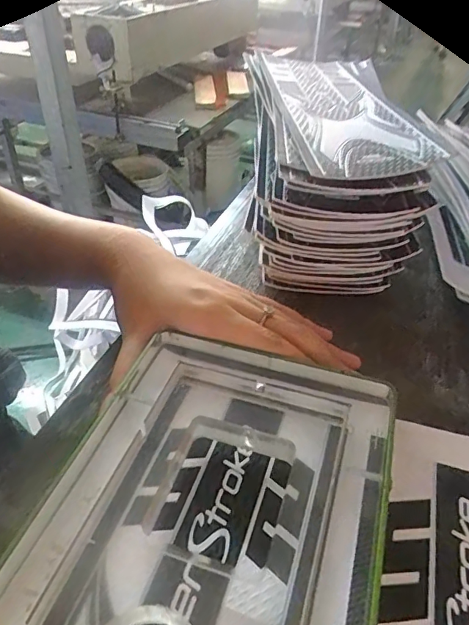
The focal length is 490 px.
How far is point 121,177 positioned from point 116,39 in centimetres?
60.8

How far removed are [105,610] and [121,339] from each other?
15.1 centimetres

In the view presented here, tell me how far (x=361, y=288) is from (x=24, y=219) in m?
0.261

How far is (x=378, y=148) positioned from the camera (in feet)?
1.028

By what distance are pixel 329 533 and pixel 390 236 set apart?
189 mm

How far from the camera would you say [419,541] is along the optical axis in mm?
212

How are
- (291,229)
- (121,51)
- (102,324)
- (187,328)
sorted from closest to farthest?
(187,328), (291,229), (102,324), (121,51)

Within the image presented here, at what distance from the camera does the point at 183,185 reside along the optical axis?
2581 millimetres

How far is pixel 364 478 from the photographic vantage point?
0.217 m

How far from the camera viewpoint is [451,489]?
231mm

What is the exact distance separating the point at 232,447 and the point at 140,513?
0.179 feet

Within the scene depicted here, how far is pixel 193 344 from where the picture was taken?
10.81 inches

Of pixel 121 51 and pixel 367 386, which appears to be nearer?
pixel 367 386

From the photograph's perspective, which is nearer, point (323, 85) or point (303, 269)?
point (303, 269)

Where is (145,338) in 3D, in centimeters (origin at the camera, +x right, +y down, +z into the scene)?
(-5.2, 1.5, 28.1)

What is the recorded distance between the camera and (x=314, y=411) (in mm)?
247

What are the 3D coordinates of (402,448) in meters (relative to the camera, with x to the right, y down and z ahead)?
(0.085, 0.068, 0.245)

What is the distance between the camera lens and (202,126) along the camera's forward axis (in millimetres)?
1822

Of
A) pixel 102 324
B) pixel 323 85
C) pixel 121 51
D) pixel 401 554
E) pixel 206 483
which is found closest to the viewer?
pixel 401 554

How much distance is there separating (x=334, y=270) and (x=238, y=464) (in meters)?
0.159

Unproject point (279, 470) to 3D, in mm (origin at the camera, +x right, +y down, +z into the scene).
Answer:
(22, 76, 234)

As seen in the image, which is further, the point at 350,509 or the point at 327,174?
the point at 327,174

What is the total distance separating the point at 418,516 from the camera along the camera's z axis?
0.221m
